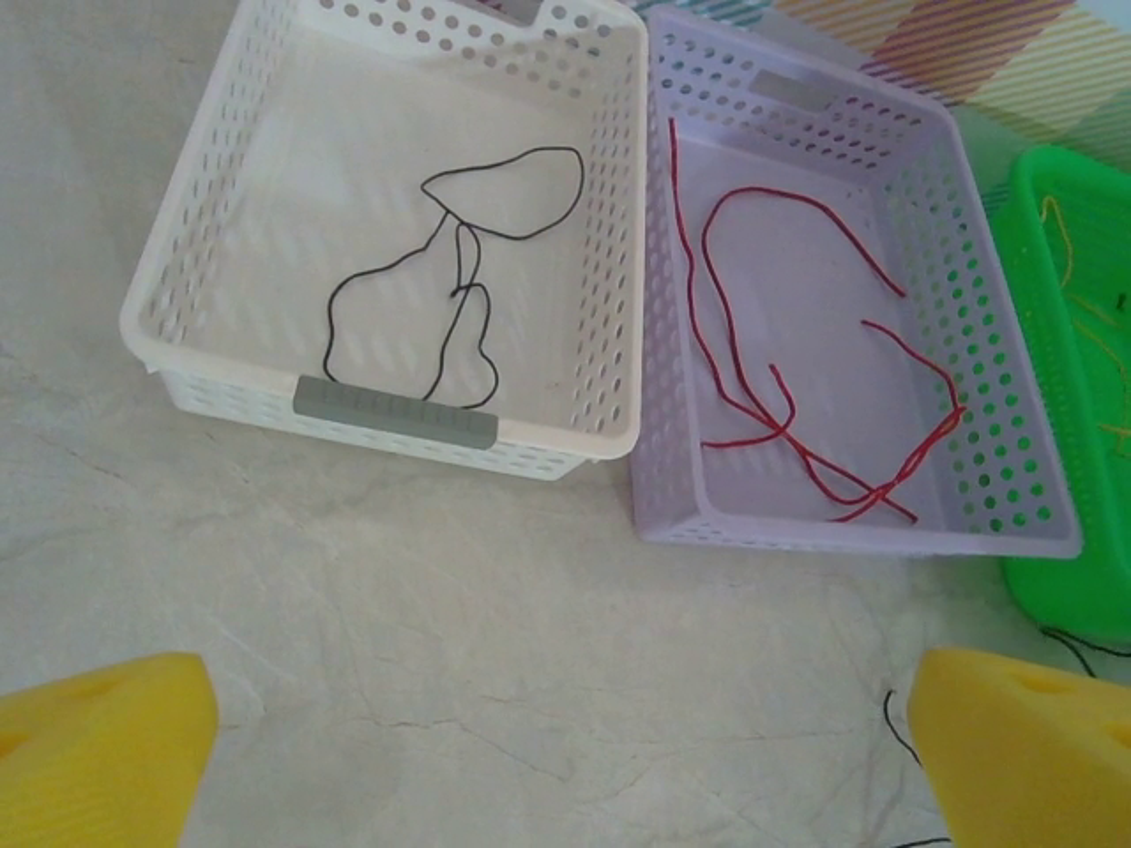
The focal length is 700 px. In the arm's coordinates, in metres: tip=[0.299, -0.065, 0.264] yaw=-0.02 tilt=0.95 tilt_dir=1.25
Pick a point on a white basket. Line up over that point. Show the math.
White basket: pixel (340, 101)
Going straight down, the gripper lands at: (345, 731)
Gap right in the picture ~ -0.046 m
Gap up in the picture ~ 0.346 m
Picture right, in the arm's axes = (cos(yaw), sin(yaw)) = (cos(-0.02), sin(-0.02)) = (1.000, -0.020)
Picture up, in the arm's axes = (-sin(yaw), cos(yaw)) = (0.020, 1.000)
Move = gap right * picture right + gap up * picture up = -0.046 * (1.000, -0.020) + 0.346 * (0.020, 1.000) = (-0.039, 0.347) m
Goal = tip + move = (0.299, -0.065) + (-0.039, 0.347) = (0.260, 0.282) m
Distance to move = sqrt((-0.039)**2 + 0.347**2) = 0.349 m
Lined up before moving (within 0.02 m)? 0.349 >= 0.02, so no
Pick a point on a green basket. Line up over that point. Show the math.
Green basket: pixel (1085, 599)
Going straight down, the gripper lands at: (345, 731)
Gap right in the picture ~ 0.401 m
Gap up in the picture ~ 0.068 m
Picture right, in the arm's axes = (cos(yaw), sin(yaw)) = (cos(-0.02), sin(-0.02)) = (1.000, -0.020)
Picture up, in the arm's axes = (-sin(yaw), cos(yaw)) = (0.020, 1.000)
Move = gap right * picture right + gap up * picture up = 0.401 * (1.000, -0.020) + 0.068 * (0.020, 1.000) = (0.402, 0.060) m
Goal = tip + move = (0.299, -0.065) + (0.402, 0.060) = (0.701, -0.005) m
Distance to move = sqrt(0.402**2 + 0.060**2) = 0.406 m
Lined up before moving (within 0.02 m)? 0.406 >= 0.02, so no
